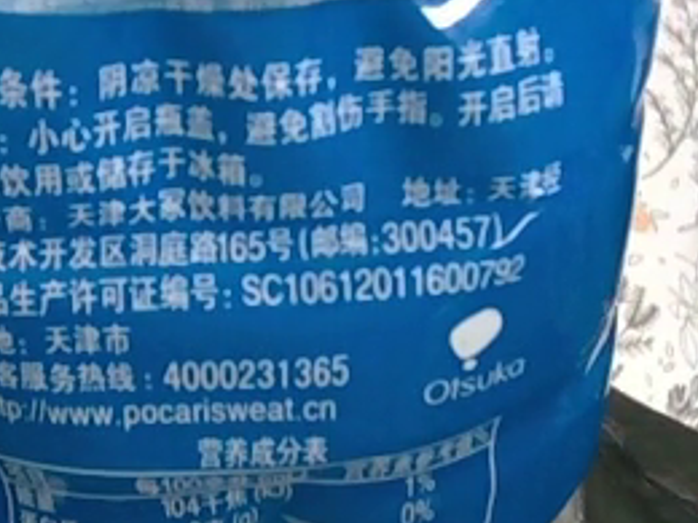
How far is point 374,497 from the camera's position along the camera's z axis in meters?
0.064

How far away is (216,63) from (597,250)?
2.8 cm

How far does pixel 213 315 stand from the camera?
56 mm

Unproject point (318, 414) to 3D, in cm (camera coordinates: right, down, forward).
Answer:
(-0.2, 0.8, 6.0)

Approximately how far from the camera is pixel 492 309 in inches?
2.39

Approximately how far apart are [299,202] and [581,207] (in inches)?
0.72

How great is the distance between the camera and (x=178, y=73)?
2.01 inches

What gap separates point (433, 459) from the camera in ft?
0.211

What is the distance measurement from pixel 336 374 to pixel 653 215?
1.687 feet

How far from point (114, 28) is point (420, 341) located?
0.024 metres

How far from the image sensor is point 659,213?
21.67 inches

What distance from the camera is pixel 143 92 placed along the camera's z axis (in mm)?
51

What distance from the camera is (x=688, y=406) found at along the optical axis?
50.3cm

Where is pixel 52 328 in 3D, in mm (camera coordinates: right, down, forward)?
(-16, 4, 56)

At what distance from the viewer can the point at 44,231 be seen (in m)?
0.054

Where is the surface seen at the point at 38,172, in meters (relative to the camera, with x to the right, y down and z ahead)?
(-0.016, -0.005, 0.052)
